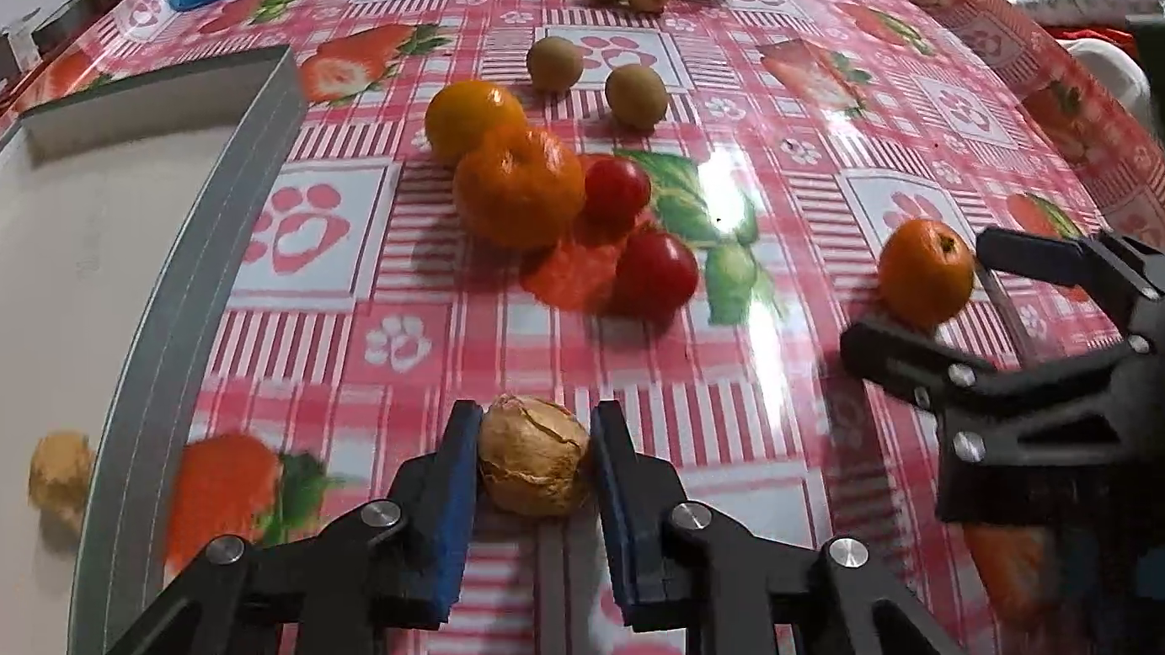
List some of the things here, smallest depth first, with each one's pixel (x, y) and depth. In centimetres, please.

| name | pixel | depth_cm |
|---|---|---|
| red cherry tomato | [657, 273] | 13.9 |
| red cherry tomato | [617, 189] | 16.3 |
| small brown-green fruit | [637, 96] | 19.4 |
| small brown-green fruit | [554, 63] | 20.9 |

